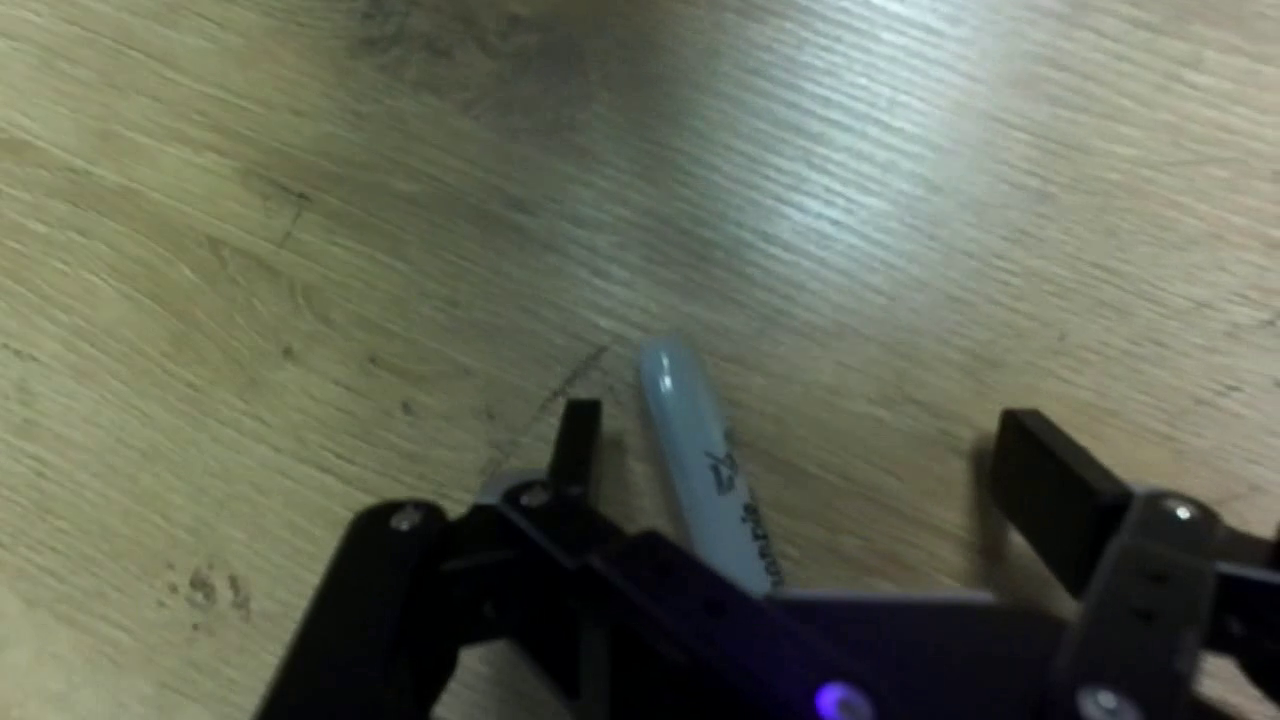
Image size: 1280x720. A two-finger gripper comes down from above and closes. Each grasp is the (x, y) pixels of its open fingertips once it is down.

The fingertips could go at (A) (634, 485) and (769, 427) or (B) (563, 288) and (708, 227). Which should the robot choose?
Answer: A

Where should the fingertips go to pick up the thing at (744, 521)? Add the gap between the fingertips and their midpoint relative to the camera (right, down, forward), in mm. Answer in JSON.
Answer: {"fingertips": [[623, 478], [779, 426]], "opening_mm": 37, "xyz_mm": [13, 21, 168]}

